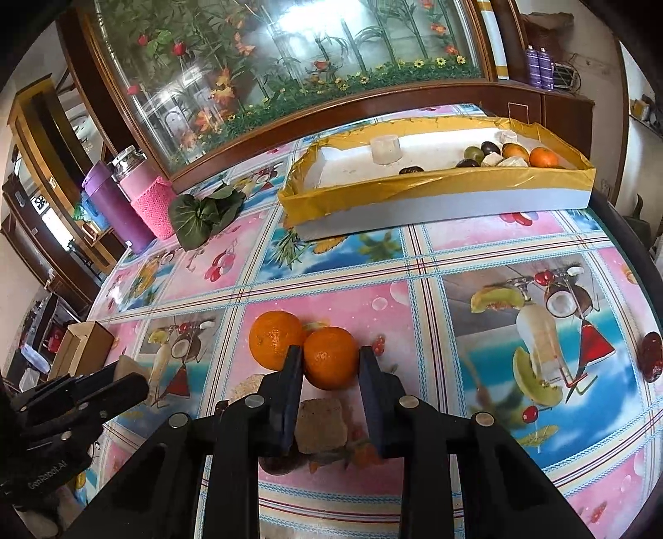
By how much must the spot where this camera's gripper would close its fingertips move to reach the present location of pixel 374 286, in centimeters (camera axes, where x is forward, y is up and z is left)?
(3.9, 3.6, -3.0)

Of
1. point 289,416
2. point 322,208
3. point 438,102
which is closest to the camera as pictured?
point 289,416

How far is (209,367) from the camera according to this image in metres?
0.170

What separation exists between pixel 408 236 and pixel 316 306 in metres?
0.090

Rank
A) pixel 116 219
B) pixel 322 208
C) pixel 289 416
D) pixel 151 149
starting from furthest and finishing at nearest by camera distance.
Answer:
pixel 151 149, pixel 116 219, pixel 322 208, pixel 289 416

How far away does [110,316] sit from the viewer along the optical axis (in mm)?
303

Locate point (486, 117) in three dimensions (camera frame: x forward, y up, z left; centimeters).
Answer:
(24.2, 23.2, -21.9)

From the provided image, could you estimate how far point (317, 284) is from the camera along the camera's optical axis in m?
0.187

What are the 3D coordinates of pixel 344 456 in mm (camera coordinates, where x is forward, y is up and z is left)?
(106, -85, -8)

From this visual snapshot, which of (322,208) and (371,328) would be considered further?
(322,208)

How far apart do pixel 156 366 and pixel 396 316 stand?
0.214m

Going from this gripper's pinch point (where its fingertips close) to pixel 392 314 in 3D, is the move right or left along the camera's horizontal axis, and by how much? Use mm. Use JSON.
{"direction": "right", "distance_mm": 38}

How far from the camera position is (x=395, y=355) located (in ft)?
0.438

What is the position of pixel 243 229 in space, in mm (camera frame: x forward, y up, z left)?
(291, 68, 102)

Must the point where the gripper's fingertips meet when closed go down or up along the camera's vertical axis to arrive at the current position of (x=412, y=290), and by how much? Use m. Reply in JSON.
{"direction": "up", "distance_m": 0.034}

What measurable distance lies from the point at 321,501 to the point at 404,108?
122.6 centimetres

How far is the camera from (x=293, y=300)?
0.185 m

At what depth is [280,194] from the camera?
0.650 ft

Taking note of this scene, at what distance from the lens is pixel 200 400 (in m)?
0.153

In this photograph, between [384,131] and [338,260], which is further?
[384,131]

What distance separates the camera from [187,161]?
1.167 metres

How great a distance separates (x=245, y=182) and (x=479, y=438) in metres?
0.450

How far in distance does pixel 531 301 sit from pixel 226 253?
0.927 feet

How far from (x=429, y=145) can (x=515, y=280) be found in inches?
9.03

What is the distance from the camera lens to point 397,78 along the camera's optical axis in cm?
82.5

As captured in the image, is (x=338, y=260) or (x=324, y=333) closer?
(x=324, y=333)

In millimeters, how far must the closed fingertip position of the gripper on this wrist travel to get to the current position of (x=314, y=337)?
16
